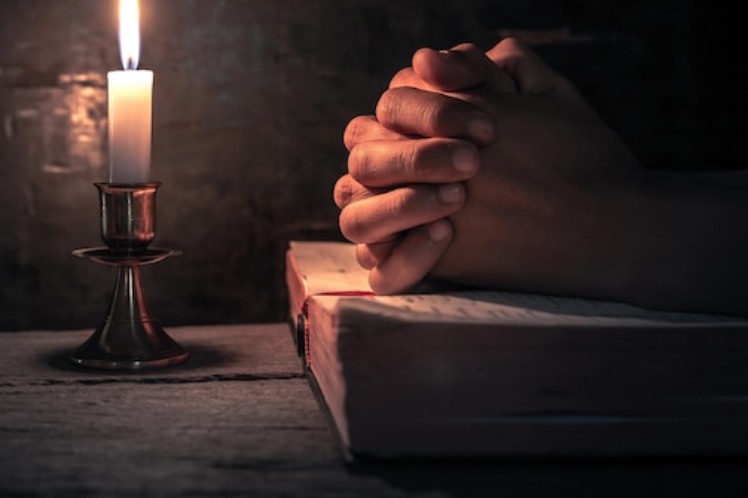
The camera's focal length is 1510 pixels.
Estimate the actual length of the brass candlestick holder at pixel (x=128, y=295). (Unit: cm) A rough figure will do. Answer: Approximately 7 centimetres.
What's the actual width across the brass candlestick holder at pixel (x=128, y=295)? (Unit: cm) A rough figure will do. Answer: Approximately 4 centimetres.
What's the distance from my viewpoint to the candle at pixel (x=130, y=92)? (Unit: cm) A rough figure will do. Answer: Approximately 60 centimetres.
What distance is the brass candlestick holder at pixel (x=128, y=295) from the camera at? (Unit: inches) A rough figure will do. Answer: Approximately 24 inches.
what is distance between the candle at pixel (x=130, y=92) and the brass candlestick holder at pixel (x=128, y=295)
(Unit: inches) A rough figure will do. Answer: Approximately 3 inches.
